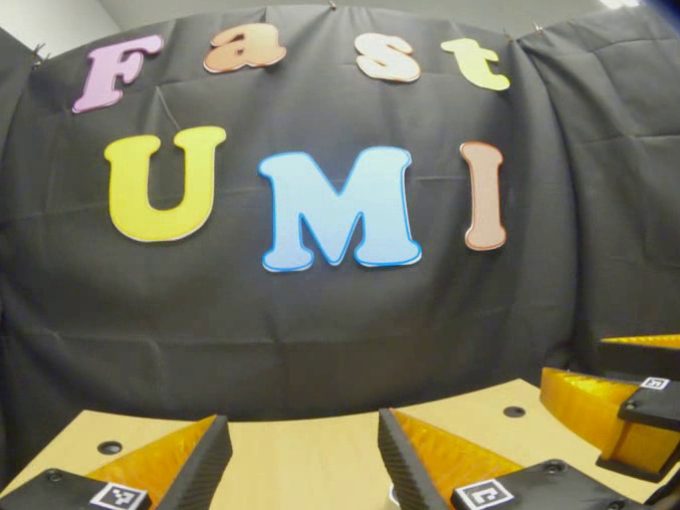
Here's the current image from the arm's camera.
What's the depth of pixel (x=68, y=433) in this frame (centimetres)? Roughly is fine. around 41 centimetres
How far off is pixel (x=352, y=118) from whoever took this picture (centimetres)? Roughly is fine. around 76 centimetres
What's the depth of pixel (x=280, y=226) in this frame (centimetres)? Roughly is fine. around 72 centimetres
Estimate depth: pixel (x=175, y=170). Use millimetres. around 685 millimetres
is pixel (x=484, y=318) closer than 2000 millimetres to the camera yes
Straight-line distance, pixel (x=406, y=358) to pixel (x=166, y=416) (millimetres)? around 670 millimetres
